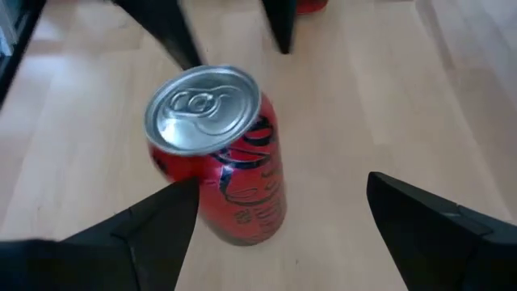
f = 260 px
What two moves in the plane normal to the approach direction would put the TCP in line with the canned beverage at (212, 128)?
Left by 2.9 cm; up by 2.4 cm
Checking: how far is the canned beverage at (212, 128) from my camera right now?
10.8 cm
